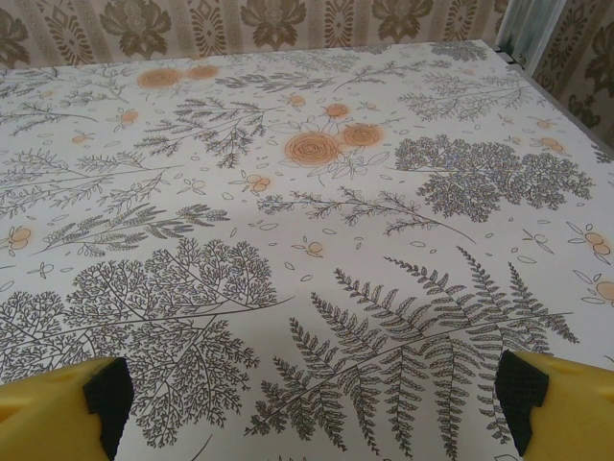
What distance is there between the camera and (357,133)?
29.0cm

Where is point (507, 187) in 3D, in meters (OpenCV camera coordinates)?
(0.132, -0.028, 0.248)

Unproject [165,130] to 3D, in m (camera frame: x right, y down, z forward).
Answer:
(-0.114, -0.079, 0.294)

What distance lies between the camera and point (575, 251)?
0.697 ft

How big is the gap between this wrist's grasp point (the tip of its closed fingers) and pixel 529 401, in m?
0.05

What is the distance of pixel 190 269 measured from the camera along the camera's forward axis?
8.05 inches

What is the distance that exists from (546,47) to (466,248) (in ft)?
1.15

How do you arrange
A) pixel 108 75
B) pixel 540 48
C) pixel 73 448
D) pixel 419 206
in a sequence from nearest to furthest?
pixel 73 448, pixel 419 206, pixel 108 75, pixel 540 48

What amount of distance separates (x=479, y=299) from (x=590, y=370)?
118 millimetres

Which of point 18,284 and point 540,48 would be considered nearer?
point 18,284

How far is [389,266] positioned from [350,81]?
8.33 inches

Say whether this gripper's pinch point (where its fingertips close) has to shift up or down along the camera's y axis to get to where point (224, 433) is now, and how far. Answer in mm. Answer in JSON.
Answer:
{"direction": "down", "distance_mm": 47}

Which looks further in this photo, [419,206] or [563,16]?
[563,16]

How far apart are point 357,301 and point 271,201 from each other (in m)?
0.09

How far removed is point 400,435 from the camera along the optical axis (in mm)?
150

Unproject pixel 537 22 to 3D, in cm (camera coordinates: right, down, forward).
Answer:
(25.4, -23.1, 41.3)

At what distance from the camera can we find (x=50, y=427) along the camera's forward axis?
0.07 meters

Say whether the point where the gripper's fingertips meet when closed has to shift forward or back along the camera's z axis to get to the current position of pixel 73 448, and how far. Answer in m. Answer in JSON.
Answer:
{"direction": "back", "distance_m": 0.022}

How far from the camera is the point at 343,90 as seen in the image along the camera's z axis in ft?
1.09

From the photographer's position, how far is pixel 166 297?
193 mm

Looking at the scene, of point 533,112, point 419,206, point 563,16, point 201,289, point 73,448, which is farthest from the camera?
point 563,16

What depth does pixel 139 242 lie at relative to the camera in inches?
8.55

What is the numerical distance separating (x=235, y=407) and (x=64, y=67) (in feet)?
1.25

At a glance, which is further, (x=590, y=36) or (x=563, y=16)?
(x=563, y=16)

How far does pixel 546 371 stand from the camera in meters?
0.08

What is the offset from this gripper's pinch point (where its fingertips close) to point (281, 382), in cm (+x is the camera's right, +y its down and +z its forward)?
(-1.4, 3.1, 7.1)

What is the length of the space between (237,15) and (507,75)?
280mm
